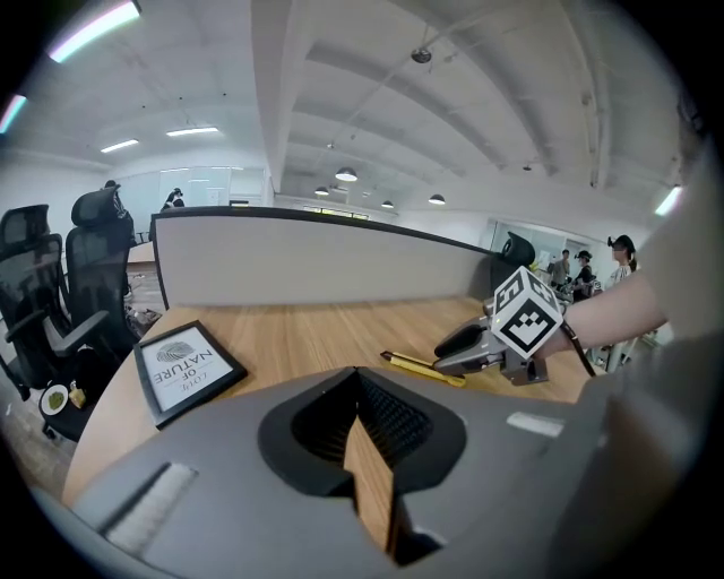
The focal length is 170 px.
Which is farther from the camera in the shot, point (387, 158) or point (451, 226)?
point (451, 226)

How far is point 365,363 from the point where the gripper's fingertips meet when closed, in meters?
0.223

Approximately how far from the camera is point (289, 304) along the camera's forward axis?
0.488 m

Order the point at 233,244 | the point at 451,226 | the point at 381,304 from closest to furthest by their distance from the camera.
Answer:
the point at 233,244 < the point at 381,304 < the point at 451,226

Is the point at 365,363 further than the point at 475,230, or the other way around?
the point at 475,230

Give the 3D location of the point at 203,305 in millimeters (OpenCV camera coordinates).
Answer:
(-439, 49, 378)

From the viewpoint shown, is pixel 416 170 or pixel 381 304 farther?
pixel 416 170

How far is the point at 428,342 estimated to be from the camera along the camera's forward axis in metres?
0.408

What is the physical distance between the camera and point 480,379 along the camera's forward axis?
0.972 ft

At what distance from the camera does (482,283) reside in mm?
942

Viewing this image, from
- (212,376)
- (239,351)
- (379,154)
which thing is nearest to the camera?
(212,376)

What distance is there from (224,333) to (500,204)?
712.2cm

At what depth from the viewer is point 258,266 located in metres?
0.420

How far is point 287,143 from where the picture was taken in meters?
3.877

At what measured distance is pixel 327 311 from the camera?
1.589ft

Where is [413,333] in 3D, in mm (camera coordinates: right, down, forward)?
(143, 121, 441)

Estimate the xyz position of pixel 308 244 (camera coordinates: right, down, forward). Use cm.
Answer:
(-14.5, -12.2, 45.8)

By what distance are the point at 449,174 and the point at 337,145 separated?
4.035 meters

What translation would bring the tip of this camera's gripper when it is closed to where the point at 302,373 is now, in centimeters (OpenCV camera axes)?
(-10.6, 9.2, 15.5)

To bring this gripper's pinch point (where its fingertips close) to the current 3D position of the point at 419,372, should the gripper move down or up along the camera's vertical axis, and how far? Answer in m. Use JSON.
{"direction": "down", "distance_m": 0.108}

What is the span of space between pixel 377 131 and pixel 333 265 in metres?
4.955

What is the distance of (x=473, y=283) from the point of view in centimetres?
89.4

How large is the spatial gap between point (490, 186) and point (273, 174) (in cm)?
675.8

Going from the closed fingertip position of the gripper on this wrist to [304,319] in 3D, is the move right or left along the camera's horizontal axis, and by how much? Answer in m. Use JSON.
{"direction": "left", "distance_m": 0.151}

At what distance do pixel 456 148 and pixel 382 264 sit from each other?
5.554m

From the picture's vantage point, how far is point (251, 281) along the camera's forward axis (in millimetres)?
423

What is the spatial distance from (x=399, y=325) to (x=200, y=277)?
565mm
